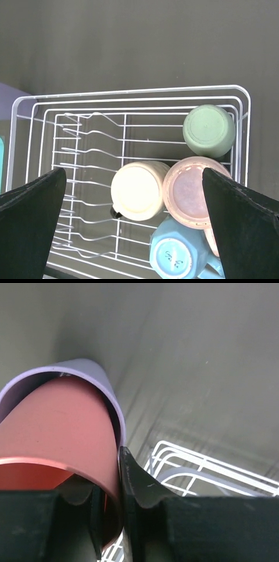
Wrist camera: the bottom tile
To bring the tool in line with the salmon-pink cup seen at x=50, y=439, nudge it left.
